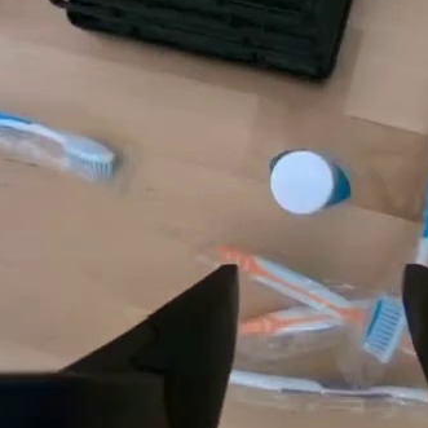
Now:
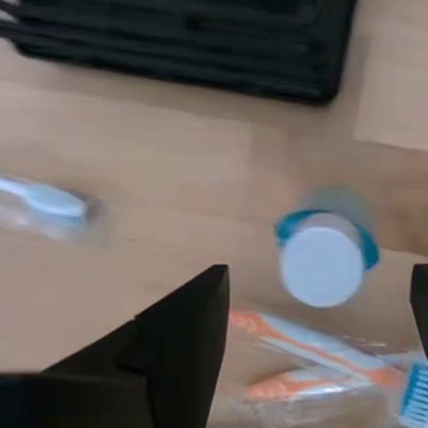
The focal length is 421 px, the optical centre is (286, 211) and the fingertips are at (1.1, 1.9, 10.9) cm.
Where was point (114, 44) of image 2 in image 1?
[151, 17]
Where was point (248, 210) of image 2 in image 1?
[250, 168]
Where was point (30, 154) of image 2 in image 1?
[71, 109]
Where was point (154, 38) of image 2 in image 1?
[185, 15]
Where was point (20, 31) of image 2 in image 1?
[74, 0]
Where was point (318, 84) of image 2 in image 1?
[315, 60]
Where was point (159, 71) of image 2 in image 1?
[187, 45]
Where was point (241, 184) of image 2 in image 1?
[245, 145]
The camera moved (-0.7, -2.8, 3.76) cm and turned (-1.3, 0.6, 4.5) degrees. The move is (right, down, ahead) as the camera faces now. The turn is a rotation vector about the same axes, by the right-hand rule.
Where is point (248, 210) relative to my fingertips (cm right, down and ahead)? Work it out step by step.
Same point in image 1: (250, 168)
Lens distortion: small
With the camera's turn undone = (250, 168) rotated by (1.3, -0.6, -4.5) degrees = (242, 161)
Shift in y = 161 - 210 = -49 px
Pixels from centre = 161 - 211 = -50 px
Depth = (focal length · move down - pixels from centre · move ahead) / shift = (421 · (-2.8) - (-50) · 3.76) / (-49) = (-1178.8 - (-188)) / (-49) = -990.8 / (-49) = 20.2 cm
Right of the camera = (x - centre x) · depth / focal length = (248 - 286) · 20.2 / 421 = -1.8 cm
Down from the camera = (y - centre y) · depth / focal length = (210 - 211) · 20.2 / 421 = 0.0 cm
Offset = (right, down, depth) - fingertips = (-1.8, 0.0, 20.2) - (1.1, 1.9, 10.9) = (-2.9, -1.9, 9.3) cm
Between the fingers? no
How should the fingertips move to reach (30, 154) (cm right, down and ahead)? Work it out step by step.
Same point in image 1: (71, 109)
Lens distortion: small
With the camera's turn undone = (71, 109) rotated by (1.3, -0.6, -4.5) degrees = (56, 116)
Shift in y = 116 - 154 = -38 px
Pixels from centre = 116 - 211 = -95 px
Depth = (focal length · move down - pixels from centre · move ahead) / shift = (421 · (-2.8) - (-95) · 3.76) / (-38) = (-1178.8 - (-357.2)) / (-38) = -821.6 / (-38) = 21.6 cm
Right of the camera = (x - centre x) · depth / focal length = (30 - 286) · 21.6 / 421 = -13.1 cm
Down from the camera = (y - centre y) · depth / focal length = (154 - 211) · 21.6 / 421 = -2.9 cm
Offset = (right, down, depth) - fingertips = (-13.1, -2.9, 21.6) - (1.1, 1.9, 10.9) = (-14.2, -4.8, 10.7) cm
Between the fingers? no
